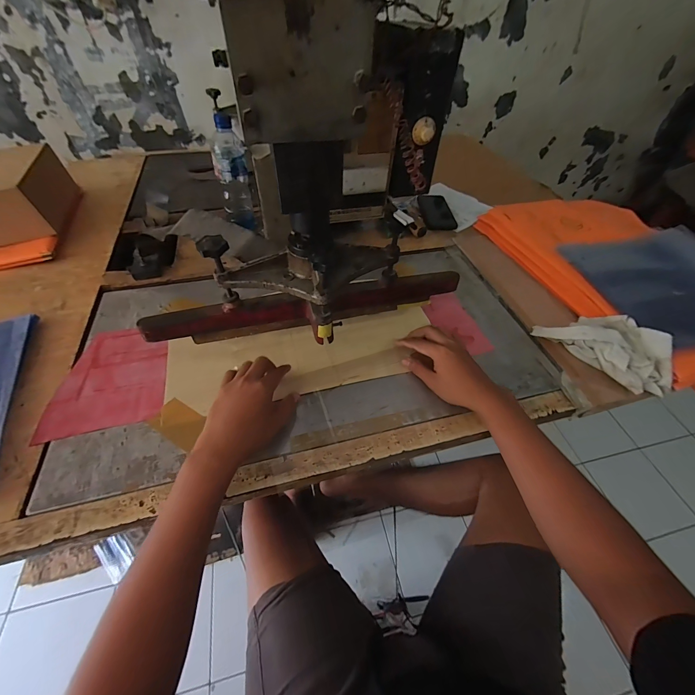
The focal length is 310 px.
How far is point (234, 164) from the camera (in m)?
0.657
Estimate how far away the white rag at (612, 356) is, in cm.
51.5
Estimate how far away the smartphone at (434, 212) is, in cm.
82.3
